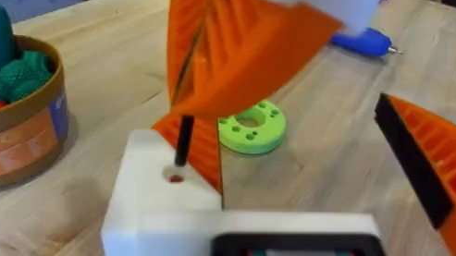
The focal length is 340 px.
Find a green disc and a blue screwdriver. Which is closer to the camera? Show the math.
Green disc: pixel (248, 140), depth ≈ 37.6 cm
Blue screwdriver: pixel (372, 44), depth ≈ 56.1 cm
Depths: 37.6 < 56.1
Closer: green disc
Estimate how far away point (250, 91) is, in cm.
12.3
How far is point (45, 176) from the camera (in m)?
0.34
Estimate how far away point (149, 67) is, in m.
0.51
